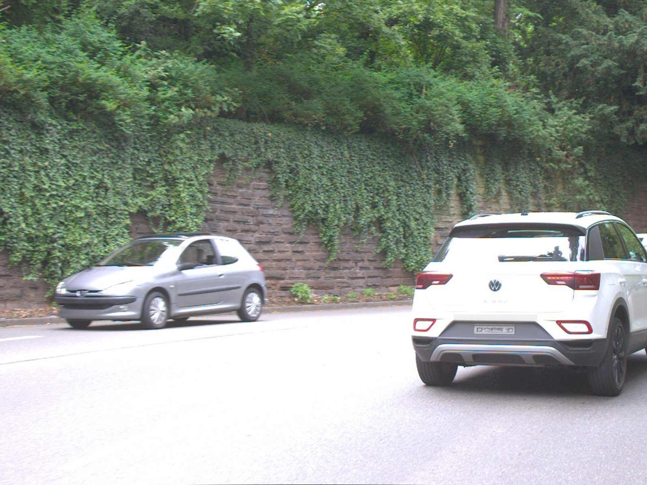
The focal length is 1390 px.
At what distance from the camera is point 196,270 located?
20.9m

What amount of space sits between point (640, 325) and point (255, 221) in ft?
53.7

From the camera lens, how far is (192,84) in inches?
1040

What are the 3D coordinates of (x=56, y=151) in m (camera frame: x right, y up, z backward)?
(-4.61, 1.56, -23.83)

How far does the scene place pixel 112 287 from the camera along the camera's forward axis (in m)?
20.4

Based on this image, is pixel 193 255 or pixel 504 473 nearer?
pixel 504 473

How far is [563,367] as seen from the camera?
10957 mm

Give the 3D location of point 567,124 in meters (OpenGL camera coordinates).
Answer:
(6.36, 3.06, -36.18)

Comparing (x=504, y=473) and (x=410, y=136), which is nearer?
(x=504, y=473)

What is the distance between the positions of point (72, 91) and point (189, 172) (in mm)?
2981

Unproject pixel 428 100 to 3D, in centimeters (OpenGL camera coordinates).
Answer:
(242, 325, -3198)

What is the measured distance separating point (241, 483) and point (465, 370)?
382cm

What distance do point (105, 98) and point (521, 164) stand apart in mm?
13376

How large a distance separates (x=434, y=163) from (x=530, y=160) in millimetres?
4052

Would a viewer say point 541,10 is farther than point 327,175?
Yes

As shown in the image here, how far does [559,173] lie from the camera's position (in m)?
36.2

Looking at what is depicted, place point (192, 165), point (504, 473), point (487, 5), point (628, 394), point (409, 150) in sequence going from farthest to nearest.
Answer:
point (487, 5)
point (409, 150)
point (192, 165)
point (628, 394)
point (504, 473)

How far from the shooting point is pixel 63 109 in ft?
79.9

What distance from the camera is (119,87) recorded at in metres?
24.9

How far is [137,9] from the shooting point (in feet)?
103

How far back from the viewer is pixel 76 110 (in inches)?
973

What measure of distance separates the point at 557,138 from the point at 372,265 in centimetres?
809

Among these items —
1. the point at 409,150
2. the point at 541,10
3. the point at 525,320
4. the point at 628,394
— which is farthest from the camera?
the point at 541,10
